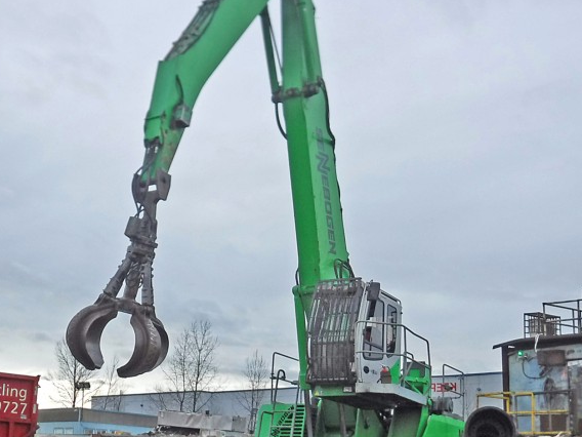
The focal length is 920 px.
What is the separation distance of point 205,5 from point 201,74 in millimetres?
1369

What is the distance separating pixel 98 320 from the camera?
477 inches

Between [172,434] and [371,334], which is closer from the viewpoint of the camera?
[371,334]

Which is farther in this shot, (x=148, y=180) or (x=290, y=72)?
(x=290, y=72)

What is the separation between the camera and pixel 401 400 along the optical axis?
13.3m

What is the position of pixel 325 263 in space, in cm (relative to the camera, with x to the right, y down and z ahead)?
(56, 72, 1495)

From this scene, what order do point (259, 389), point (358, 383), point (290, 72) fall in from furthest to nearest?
1. point (259, 389)
2. point (290, 72)
3. point (358, 383)

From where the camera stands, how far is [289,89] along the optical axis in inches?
638

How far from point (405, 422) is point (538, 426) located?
8238 mm

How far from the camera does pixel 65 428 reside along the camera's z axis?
160 feet

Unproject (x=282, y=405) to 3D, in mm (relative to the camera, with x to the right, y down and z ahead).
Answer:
(-139, 2960, 14620)

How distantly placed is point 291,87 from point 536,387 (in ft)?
32.8

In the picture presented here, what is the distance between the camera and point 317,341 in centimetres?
1355

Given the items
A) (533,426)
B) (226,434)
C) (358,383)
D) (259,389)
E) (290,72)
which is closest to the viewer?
(358,383)

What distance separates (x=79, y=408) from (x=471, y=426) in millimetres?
39501

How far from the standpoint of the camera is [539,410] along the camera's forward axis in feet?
69.3

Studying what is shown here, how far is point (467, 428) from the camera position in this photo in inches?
527

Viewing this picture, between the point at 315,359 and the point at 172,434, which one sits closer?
the point at 315,359

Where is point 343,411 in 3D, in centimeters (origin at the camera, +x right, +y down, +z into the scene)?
(80, 293, 1400)

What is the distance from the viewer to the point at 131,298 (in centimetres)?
1250

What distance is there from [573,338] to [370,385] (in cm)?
965

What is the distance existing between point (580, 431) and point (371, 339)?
3171 mm

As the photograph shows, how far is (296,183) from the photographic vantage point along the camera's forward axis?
15440 mm
